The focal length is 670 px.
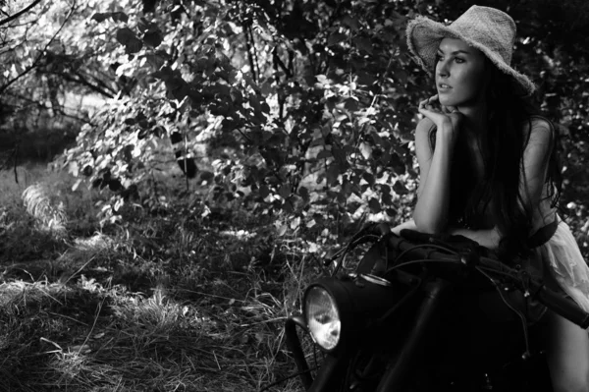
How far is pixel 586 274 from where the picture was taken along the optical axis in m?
2.45

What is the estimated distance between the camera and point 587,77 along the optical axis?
4953mm

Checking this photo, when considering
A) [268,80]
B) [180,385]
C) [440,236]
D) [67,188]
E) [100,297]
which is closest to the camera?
[440,236]

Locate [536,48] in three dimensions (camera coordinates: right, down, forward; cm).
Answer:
(176, -107, 489)

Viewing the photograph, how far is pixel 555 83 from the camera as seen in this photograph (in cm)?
489

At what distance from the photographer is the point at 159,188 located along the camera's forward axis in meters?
5.43

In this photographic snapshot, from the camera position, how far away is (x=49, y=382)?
124 inches

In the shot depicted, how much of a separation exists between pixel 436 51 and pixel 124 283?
2.42 meters

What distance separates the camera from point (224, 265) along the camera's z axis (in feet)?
14.6

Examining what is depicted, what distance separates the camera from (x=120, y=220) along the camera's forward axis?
4664 mm

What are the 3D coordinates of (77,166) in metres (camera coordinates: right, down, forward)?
(-1.42, -0.19, 4.37)

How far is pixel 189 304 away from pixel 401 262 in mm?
2295

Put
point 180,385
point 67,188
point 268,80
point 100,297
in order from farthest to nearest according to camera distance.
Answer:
1. point 67,188
2. point 268,80
3. point 100,297
4. point 180,385

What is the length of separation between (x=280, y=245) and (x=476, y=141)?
237 cm

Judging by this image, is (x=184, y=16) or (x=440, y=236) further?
(x=184, y=16)

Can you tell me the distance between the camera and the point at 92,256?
4.36 meters

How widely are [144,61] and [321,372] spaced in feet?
8.29

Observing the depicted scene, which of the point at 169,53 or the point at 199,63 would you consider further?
the point at 169,53

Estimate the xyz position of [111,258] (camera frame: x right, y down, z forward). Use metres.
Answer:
(-1.20, 0.41, 4.41)

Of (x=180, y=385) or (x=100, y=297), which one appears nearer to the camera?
(x=180, y=385)

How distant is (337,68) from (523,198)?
6.42 ft

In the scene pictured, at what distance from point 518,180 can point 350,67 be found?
5.97 ft

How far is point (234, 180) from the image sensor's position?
410cm
